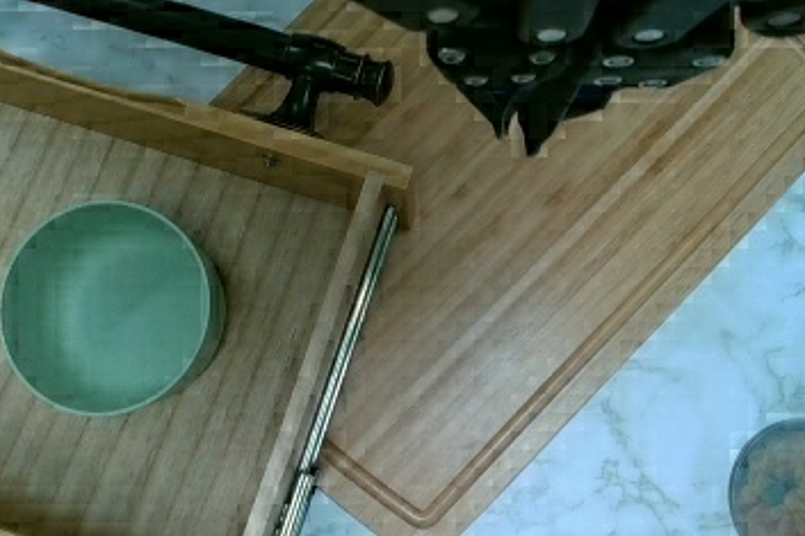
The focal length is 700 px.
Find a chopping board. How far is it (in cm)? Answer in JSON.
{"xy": [564, 245], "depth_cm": 42.2}
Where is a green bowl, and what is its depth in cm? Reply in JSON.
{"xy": [112, 306], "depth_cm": 41.4}
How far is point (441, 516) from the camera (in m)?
0.40
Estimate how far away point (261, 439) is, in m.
0.41
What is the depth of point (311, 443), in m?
0.36
